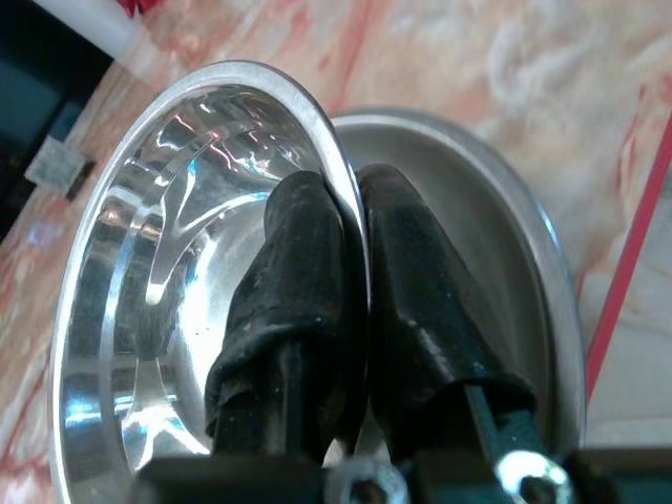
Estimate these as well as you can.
which is nearer, the spot at pixel (271, 42) or the spot at pixel (159, 126)
Answer: the spot at pixel (159, 126)
Calculate the distance from the spot at pixel (223, 69) to the spot at pixel (601, 45). I need it in millimeters.
Answer: 134mm
Of the spot at pixel (97, 243) and the spot at pixel (223, 69), which lies nearer to the camera?
Answer: the spot at pixel (223, 69)
How much distance separates the camera from the spot at pixel (92, 448)? I need it in millimeters.
Answer: 157mm
How much distance lies between the spot at pixel (92, 448) and the spot at pixel (97, 243), point to point? I need it in millimeters.
Answer: 78mm
Depth to the spot at pixel (187, 160), please. I need it in millimeters.
Answer: 154mm
What is the true 3D distance from the spot at pixel (187, 160) to the spot at pixel (159, 126)? I need it in millimeters.
Answer: 15mm
Tell me the distance from the viewpoint to the spot at pixel (601, 45). I need it in millimeters.
Answer: 152mm
